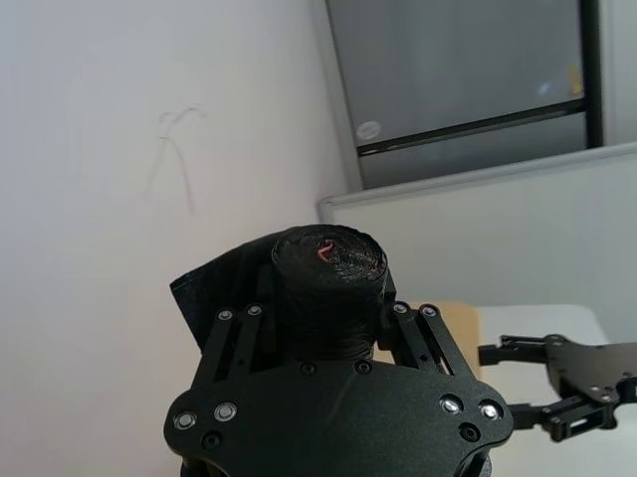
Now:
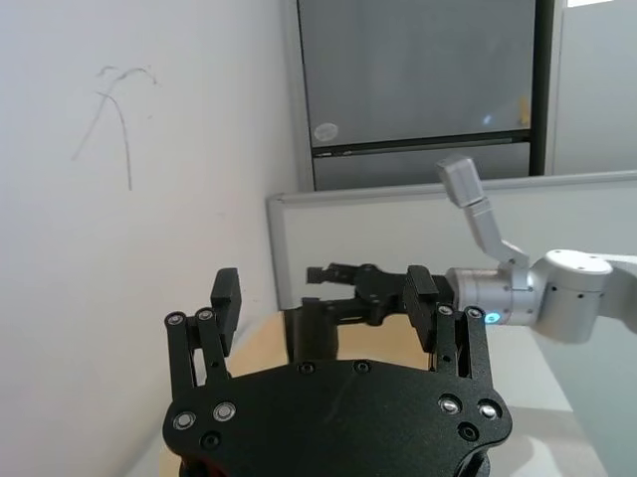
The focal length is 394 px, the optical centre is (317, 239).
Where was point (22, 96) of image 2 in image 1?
[105, 154]
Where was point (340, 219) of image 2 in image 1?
[388, 214]
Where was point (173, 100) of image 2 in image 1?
[221, 130]
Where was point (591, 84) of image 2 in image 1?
out of view
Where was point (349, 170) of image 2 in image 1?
[396, 164]
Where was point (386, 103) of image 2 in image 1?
[427, 93]
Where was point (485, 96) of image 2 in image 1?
[530, 71]
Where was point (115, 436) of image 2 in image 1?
hidden
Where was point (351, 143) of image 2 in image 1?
[396, 137]
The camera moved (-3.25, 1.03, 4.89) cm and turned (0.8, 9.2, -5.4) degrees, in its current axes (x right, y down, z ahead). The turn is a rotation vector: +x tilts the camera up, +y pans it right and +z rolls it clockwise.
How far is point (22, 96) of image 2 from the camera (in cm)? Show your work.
Same point in image 1: (105, 154)
Lens distortion: small
With the camera's turn undone = (105, 154) rotated by (-0.8, -9.2, 5.4) degrees = (26, 126)
Disparity in y = 126 - 96 = 30 px
Pixels from centre = 126 - 239 = -113 px
Depth = (focal length × move down - pixels from centre × move ahead) / disparity = (394 × 1.03 - (-113) × 4.89) / 30 = (405.82 - (-552.57)) / 30 = 958.39 / 30 = 31.9 cm
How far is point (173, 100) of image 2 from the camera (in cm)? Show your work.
Same point in image 1: (221, 130)
Lens distortion: small
With the camera's turn undone = (221, 130) rotated by (-0.8, -9.2, 5.4) degrees = (163, 118)
Disparity in y = 118 - 100 = 18 px
Pixels from centre = 118 - 239 = -121 px
Depth = (focal length × move down - pixels from centre × move ahead) / disparity = (394 × 1.03 - (-121) × 4.89) / 18 = (405.82 - (-591.69)) / 18 = 997.51 / 18 = 55.4 cm
